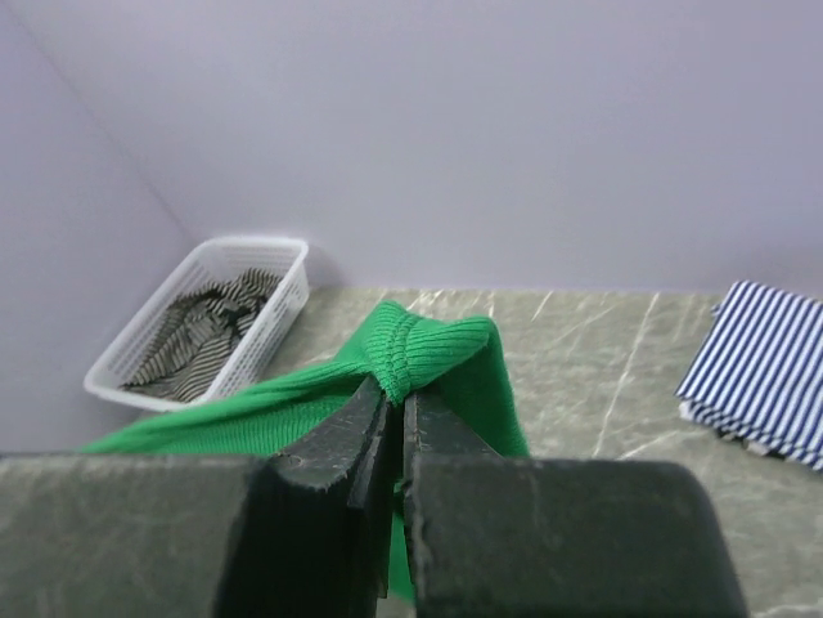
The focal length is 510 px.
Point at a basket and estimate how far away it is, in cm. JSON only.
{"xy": [221, 258], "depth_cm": 96.1}
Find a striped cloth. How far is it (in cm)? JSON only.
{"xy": [752, 383], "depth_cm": 54.1}
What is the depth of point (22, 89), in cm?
71.1
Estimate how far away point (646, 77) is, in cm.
51.9
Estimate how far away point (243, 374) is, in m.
0.757
